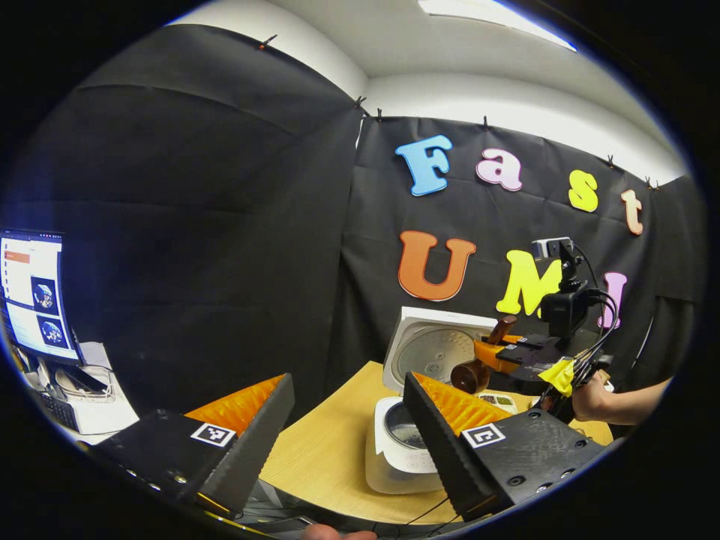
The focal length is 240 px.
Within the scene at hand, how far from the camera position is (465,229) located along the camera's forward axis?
95.5 cm

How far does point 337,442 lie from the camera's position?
0.437m

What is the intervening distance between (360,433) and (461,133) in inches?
56.75

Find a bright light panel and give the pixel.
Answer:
[494, 19]

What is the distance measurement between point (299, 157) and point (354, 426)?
102.6cm

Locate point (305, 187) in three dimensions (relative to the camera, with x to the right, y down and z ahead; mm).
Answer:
(-209, -361, 859)

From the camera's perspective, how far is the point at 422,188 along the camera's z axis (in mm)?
1018

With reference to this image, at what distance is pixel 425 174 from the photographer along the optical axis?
1011mm

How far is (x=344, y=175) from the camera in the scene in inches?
40.08

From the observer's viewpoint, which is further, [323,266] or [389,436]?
[323,266]

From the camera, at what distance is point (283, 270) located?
2.763 ft

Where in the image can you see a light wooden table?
(322,457)

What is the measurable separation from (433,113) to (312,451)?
1.666 metres

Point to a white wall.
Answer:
[517,105]

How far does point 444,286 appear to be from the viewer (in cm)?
97.5

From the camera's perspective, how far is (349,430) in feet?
1.606

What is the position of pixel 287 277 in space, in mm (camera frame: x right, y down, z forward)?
(-268, 29, 859)

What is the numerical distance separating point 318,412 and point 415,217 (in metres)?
0.938

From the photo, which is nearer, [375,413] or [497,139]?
[375,413]
